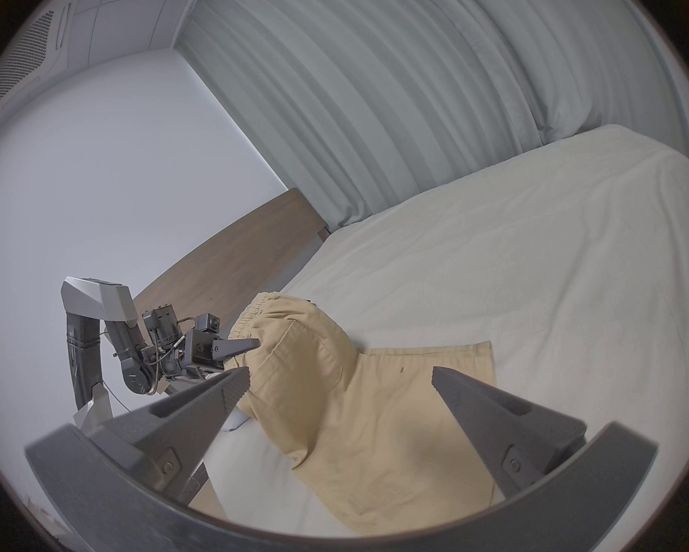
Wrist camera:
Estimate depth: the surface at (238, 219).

~113.3 cm

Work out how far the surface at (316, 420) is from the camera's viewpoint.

~28.1 cm

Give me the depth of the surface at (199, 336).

~23.4 cm

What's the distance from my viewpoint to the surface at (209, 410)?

~5.6 cm

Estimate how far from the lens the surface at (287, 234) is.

~129.6 cm

